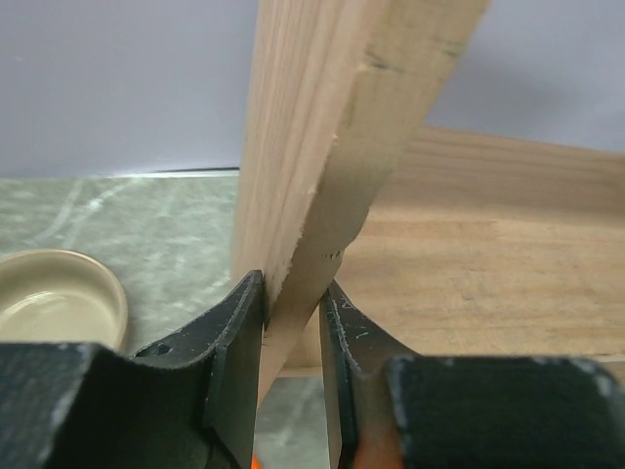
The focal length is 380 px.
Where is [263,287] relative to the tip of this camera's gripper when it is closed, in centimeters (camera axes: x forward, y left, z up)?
(-1.9, 1.0, 0.0)

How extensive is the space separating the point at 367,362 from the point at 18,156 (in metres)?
0.511

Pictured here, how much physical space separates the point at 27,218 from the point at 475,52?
56.9 centimetres

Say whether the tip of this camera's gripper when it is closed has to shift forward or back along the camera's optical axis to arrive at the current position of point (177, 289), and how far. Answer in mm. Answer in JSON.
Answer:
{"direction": "forward", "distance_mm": 270}

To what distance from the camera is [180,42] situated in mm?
377

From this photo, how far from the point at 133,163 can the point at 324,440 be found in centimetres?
39.6

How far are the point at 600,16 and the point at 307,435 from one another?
600 millimetres

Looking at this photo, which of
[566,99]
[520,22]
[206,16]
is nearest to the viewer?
[206,16]

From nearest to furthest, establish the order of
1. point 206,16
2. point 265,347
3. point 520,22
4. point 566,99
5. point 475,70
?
point 265,347 < point 206,16 < point 520,22 < point 475,70 < point 566,99

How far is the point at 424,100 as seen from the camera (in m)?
0.066

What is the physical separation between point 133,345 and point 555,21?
61.3 centimetres

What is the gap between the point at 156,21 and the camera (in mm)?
356

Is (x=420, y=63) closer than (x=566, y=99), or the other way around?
(x=420, y=63)

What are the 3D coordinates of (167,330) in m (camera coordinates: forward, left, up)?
(0.392, 0.148, -0.097)

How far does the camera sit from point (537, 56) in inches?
19.87

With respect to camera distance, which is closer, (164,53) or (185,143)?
(164,53)

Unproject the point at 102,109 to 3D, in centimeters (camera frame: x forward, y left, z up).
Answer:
(41.4, 22.9, 13.9)

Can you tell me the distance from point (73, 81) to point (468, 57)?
456mm

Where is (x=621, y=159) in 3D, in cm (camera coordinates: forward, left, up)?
(39.4, -32.4, 8.1)

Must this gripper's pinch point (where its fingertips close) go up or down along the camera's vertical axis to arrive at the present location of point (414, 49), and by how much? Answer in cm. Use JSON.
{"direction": "up", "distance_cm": 4.7}

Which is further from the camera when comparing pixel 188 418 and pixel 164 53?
pixel 164 53

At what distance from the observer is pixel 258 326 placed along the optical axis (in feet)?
0.396

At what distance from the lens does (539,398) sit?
3.1 centimetres

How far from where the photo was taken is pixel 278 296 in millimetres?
118

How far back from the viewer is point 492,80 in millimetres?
523

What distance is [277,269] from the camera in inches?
4.70

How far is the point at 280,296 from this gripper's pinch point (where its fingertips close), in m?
0.031
